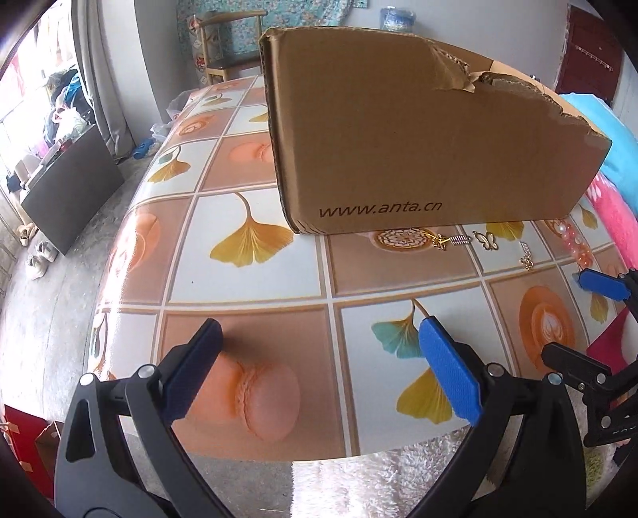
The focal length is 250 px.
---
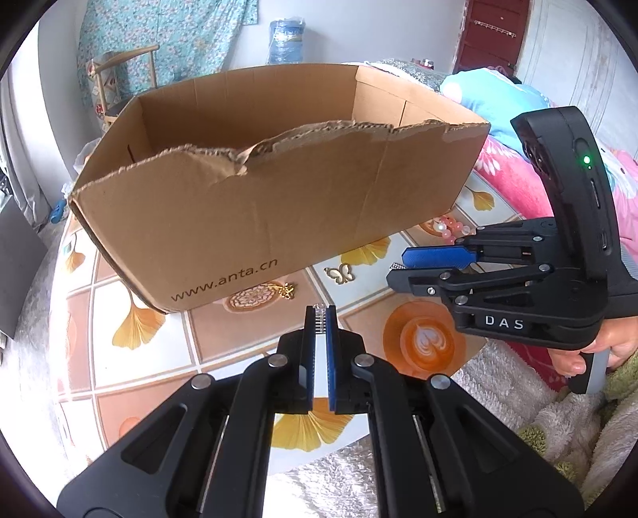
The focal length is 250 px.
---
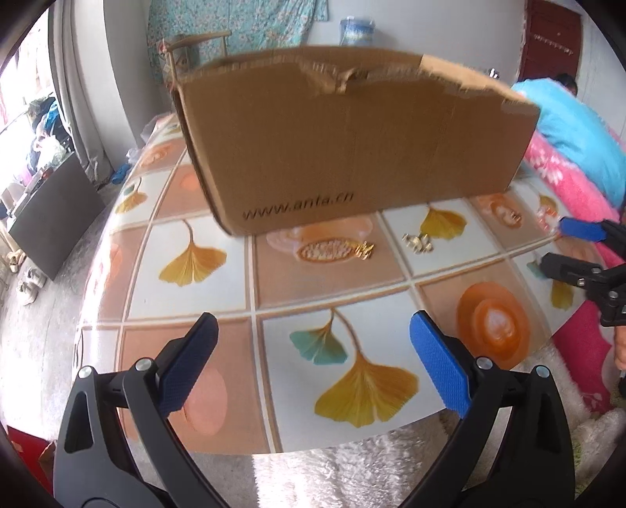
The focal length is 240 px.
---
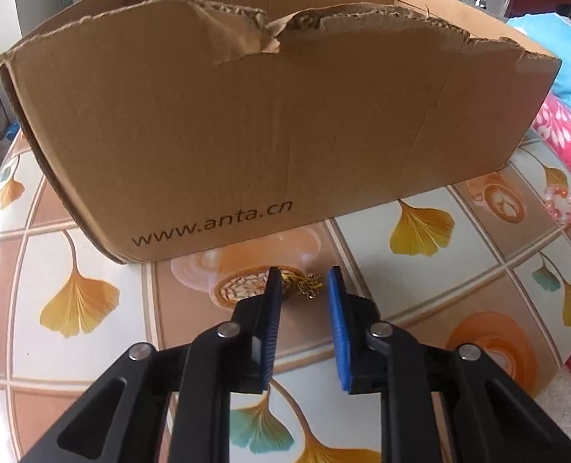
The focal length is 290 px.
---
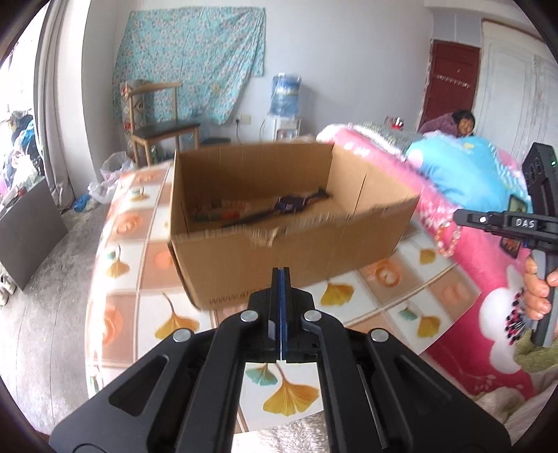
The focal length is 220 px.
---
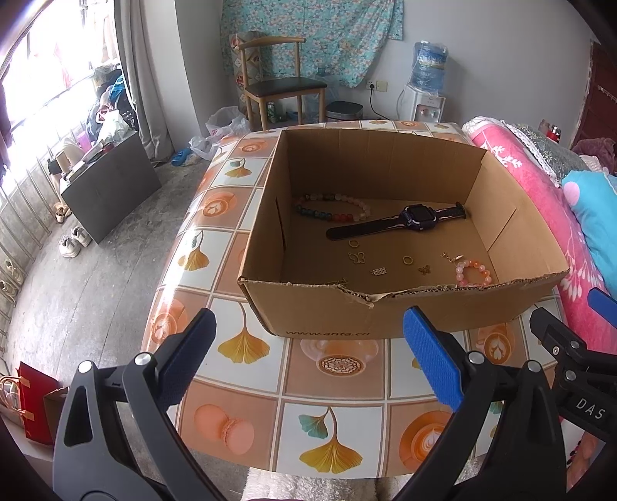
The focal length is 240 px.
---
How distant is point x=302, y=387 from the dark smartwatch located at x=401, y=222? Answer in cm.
24.0 cm.
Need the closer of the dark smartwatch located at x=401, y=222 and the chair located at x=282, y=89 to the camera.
The dark smartwatch.
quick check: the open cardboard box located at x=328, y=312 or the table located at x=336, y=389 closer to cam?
The open cardboard box.
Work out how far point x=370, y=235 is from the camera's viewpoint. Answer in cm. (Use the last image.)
30.1 cm.
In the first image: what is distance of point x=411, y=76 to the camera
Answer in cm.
7.0 cm.
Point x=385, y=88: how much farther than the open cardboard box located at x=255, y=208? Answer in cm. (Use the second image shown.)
13.2 cm.
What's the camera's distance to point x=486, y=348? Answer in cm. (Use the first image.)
10.3 cm.
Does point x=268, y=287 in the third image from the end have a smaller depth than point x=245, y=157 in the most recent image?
Yes.
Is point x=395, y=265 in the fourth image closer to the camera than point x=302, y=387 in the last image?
Yes.
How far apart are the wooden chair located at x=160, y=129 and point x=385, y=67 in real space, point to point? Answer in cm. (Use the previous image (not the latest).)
234.5 cm.
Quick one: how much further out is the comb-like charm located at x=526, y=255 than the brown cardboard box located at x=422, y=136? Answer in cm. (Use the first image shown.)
4.4 cm.
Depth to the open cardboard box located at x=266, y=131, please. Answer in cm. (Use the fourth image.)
9.2 cm.
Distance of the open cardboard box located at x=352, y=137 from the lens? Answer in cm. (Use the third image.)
12.2 cm.
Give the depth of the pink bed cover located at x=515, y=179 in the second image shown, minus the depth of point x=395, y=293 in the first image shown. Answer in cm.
18.0 cm.
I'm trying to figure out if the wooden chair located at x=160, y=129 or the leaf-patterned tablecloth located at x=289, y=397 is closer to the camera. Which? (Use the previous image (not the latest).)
The leaf-patterned tablecloth.
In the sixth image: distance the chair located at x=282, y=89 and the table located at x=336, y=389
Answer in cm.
127.4 cm.
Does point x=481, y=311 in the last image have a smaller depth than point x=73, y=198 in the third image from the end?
No.
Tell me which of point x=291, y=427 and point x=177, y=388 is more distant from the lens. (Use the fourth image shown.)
Point x=291, y=427.
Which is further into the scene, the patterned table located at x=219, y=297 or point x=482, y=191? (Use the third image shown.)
Point x=482, y=191.
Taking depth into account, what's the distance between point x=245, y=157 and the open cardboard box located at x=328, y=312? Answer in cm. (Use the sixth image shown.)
38.4 cm.
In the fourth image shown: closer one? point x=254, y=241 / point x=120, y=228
Point x=120, y=228.
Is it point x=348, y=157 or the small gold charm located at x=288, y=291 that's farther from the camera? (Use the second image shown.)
The small gold charm located at x=288, y=291.
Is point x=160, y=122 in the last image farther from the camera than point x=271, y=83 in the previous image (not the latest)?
No.
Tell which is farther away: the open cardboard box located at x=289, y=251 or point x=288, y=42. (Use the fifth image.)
Point x=288, y=42.
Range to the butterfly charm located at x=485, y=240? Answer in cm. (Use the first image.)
14.6 cm.
